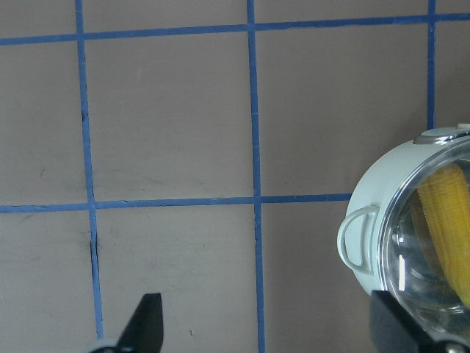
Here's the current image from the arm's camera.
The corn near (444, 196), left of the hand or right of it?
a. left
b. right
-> b
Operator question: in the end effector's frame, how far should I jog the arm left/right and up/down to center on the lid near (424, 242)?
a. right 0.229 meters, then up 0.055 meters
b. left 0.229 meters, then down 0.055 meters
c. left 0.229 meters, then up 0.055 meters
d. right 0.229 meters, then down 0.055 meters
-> d
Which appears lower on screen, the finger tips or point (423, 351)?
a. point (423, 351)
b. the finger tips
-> a
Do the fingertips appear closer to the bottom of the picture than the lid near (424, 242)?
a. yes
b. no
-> a
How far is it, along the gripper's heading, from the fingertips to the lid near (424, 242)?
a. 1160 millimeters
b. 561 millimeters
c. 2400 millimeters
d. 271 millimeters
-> d
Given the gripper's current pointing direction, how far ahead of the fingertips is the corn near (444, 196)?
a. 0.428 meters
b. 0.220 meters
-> b
